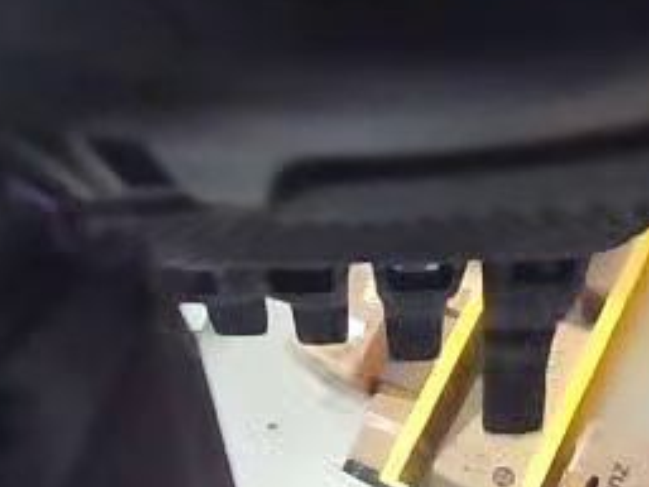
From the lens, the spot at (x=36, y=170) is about 2.3 inches away.
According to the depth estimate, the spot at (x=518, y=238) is 2.8 inches from the camera.
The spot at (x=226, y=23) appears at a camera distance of 2.1 inches.
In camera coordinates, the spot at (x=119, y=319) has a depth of 2.4 inches.
